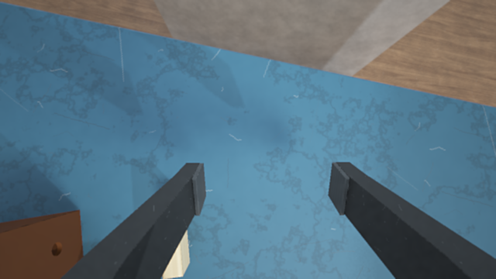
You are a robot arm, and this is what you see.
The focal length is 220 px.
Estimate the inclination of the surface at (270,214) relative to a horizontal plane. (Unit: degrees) 0
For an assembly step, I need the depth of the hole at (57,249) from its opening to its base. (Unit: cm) 0.3
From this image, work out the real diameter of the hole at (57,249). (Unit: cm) 0.8
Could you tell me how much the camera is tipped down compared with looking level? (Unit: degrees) 83
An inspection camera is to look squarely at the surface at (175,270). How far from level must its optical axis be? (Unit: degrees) 90
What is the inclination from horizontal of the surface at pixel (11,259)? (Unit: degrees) 90
